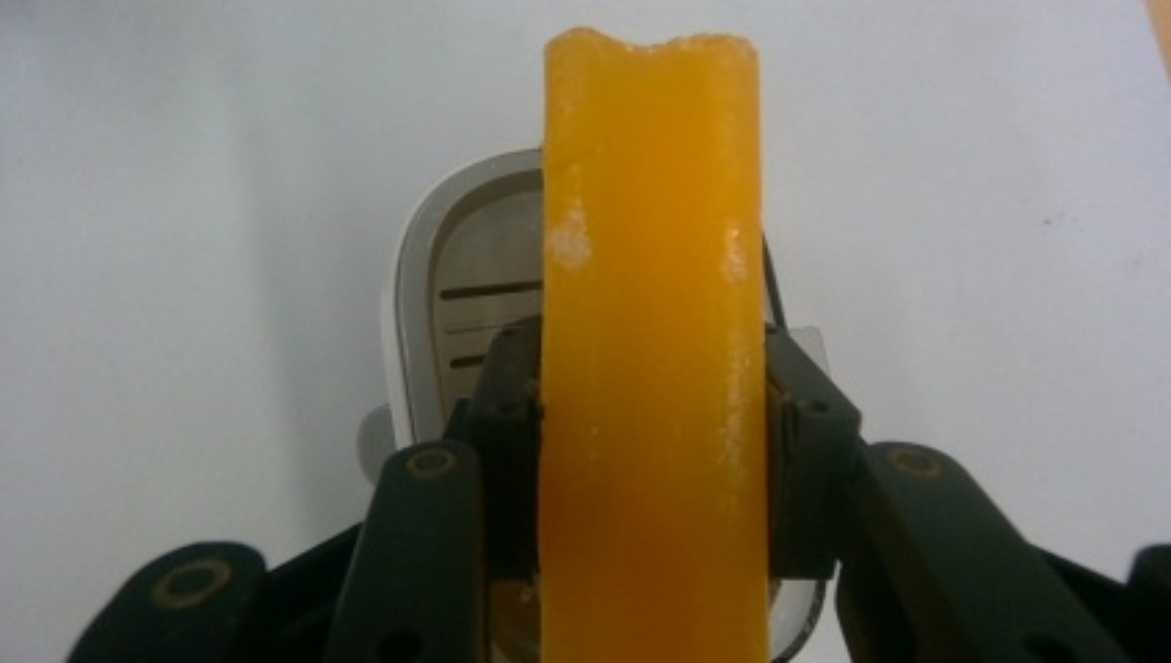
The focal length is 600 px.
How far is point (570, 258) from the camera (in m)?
0.08
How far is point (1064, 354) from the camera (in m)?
0.19
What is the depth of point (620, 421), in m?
0.08
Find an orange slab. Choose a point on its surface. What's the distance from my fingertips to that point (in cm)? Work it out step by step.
Where the fingertips would meet: at (631, 366), depth ~ 11.2 cm
Orange slab: at (650, 208), depth ~ 8.3 cm
Forward = object depth - fingertip depth = 8.3 - 11.2 = -2.9 cm
Right of the fingertips ~ 0.0 cm
Down from the fingertips ~ -2.3 cm
Straight-line distance = sqrt(forward**2 + right**2 + down**2) = sqrt((-2.9)**2 + 0.0**2 + (-2.3)**2) = 3.7 cm
